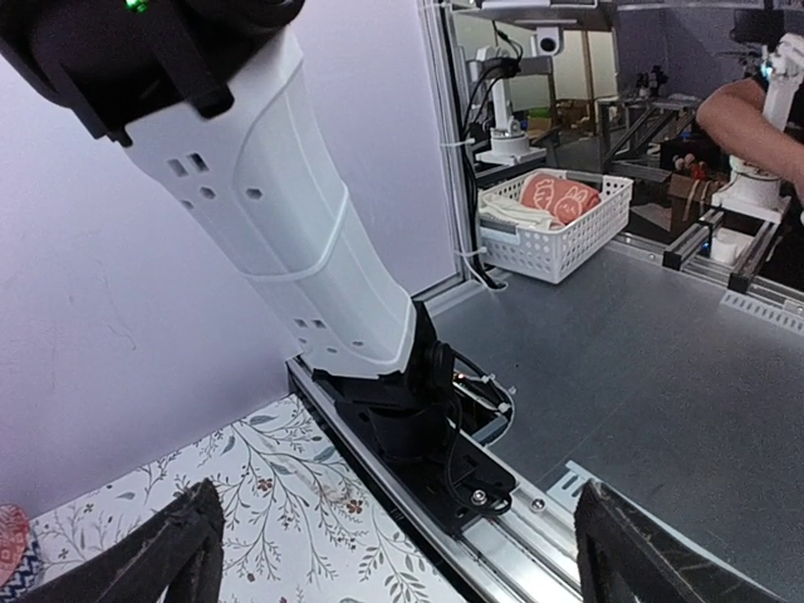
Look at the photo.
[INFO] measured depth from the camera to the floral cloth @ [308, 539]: 300 mm
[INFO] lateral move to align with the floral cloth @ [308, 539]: Left 73 mm
